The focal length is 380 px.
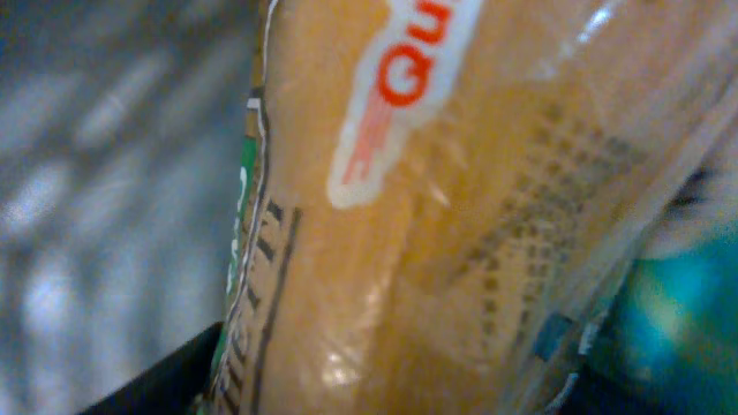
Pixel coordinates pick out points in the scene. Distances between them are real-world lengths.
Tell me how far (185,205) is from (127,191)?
0.54 inches

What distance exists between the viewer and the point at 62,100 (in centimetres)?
8.4

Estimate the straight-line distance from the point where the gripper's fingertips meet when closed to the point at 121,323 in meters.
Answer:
0.064

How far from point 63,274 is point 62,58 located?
0.171 feet

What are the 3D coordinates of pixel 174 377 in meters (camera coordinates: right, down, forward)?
(-0.038, 0.033, 0.071)

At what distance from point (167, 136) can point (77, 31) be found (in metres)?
0.029

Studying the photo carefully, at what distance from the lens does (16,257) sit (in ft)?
0.299

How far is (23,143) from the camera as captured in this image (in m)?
0.085

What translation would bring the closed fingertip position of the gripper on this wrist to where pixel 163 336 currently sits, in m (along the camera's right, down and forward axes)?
(-0.054, 0.000, 0.003)

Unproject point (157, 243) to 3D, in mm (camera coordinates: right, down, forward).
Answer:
(-53, 9, 93)

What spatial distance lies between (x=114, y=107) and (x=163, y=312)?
0.052 meters

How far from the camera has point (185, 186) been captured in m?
0.090

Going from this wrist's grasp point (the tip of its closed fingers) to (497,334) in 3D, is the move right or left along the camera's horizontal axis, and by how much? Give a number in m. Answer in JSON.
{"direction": "right", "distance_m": 0.020}

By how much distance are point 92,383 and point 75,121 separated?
0.069 m

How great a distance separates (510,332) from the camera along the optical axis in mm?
55

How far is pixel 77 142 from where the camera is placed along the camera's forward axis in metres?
0.086

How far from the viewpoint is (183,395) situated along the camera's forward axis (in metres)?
0.075

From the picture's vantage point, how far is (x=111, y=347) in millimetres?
98

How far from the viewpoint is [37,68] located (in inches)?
3.27

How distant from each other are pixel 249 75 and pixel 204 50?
0.011 m

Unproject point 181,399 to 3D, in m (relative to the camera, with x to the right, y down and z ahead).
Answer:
(-0.038, 0.038, 0.074)
